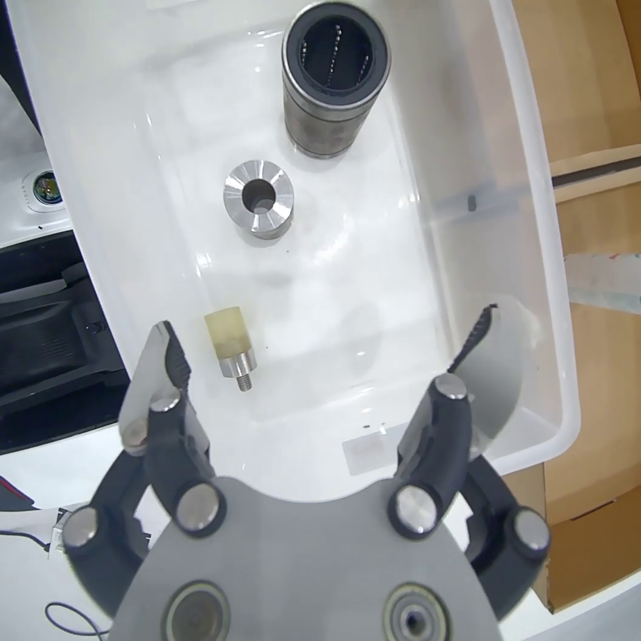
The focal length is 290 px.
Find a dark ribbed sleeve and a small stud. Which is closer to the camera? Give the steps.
Dark ribbed sleeve: pixel (334, 78), depth ≈ 16.4 cm
Small stud: pixel (229, 344), depth ≈ 20.9 cm
Comparison: 16.4 < 20.9
Answer: dark ribbed sleeve
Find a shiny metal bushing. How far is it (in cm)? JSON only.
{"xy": [257, 196], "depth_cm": 16.9}
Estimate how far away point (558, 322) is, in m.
0.130
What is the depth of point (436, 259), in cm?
21.8
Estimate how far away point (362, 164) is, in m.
0.206
